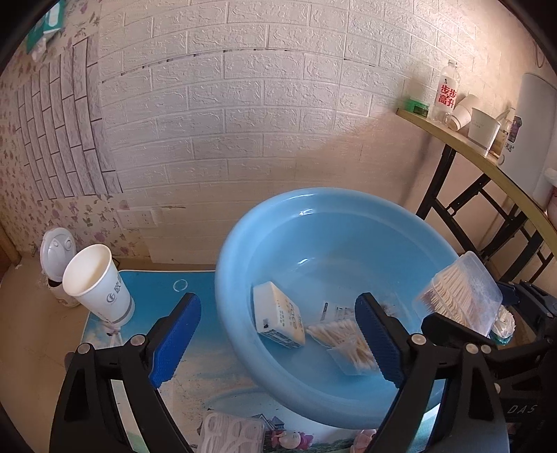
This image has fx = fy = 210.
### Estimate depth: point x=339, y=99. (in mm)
476 millimetres

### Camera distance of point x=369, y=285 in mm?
264 millimetres

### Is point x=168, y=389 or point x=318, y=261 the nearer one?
point x=168, y=389

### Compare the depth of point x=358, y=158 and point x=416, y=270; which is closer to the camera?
point x=416, y=270

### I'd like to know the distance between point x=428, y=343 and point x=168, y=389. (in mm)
224 millimetres

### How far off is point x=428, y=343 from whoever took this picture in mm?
63 millimetres

